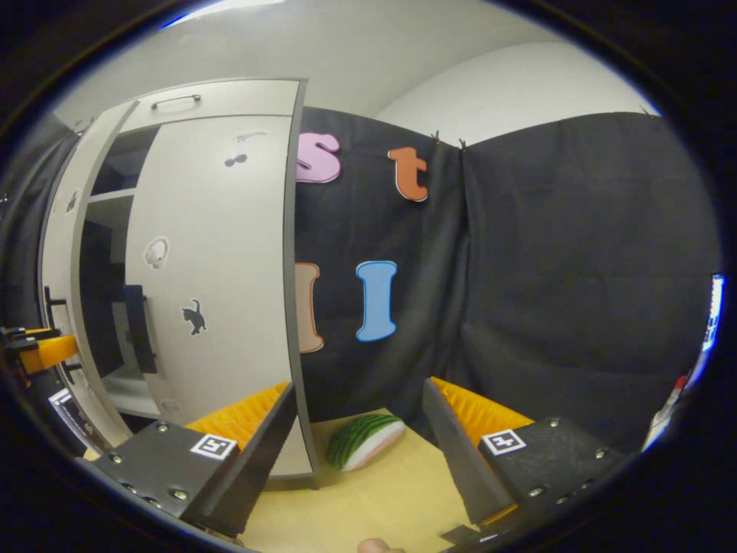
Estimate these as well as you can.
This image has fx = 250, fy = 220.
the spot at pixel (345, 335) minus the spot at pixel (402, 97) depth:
-859mm
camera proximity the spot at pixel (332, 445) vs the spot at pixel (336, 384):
the spot at pixel (332, 445)
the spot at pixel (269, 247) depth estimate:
322mm
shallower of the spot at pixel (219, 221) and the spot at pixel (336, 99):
the spot at pixel (219, 221)
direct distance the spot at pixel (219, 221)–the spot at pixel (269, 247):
85mm
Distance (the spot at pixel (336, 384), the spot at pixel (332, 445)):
263mm
